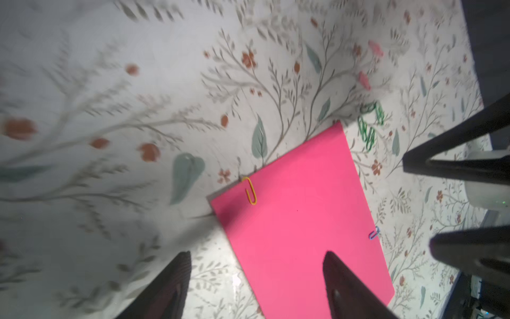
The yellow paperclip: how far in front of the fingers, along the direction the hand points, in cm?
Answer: 4.8
